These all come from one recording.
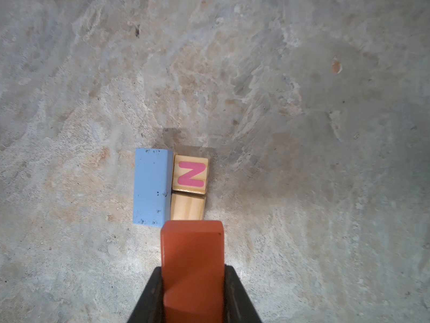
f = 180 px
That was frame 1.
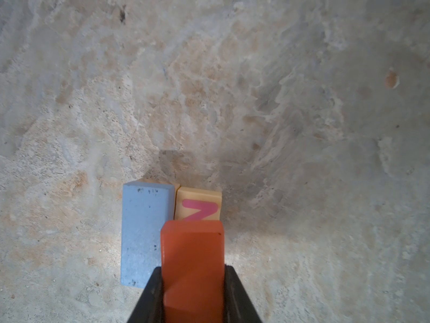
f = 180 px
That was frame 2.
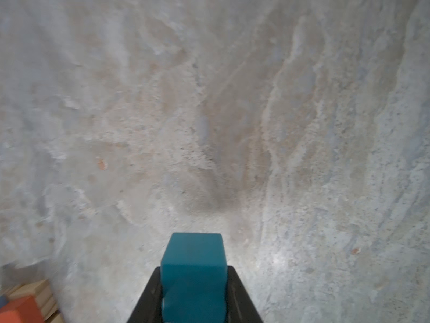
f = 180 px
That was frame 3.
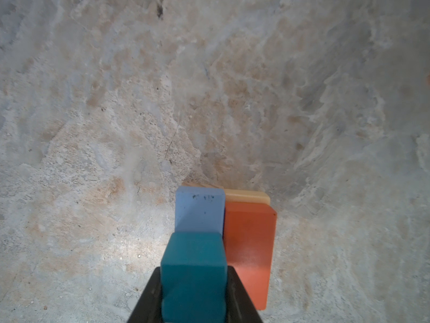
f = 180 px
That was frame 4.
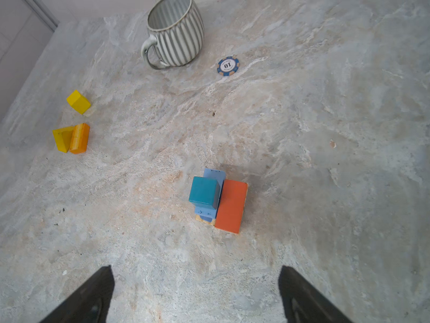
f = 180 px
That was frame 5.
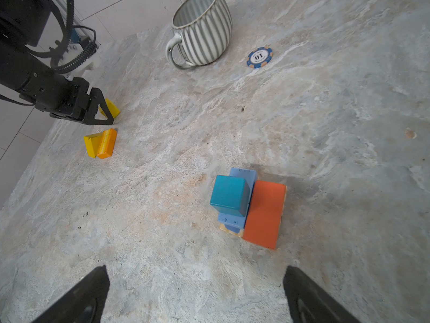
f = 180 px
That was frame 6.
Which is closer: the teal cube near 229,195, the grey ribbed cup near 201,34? teal cube
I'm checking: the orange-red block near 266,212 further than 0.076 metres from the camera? yes
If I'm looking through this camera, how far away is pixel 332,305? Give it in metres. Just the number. 0.066
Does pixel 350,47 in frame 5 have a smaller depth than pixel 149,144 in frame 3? no
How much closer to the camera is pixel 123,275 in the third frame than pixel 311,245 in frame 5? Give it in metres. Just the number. 0.079
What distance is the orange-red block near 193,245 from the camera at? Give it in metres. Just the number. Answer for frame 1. 0.077
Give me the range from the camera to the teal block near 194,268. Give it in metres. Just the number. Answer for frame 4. 0.074
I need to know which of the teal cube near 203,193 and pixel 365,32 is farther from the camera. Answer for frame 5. pixel 365,32
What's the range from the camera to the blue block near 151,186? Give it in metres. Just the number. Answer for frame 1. 0.144
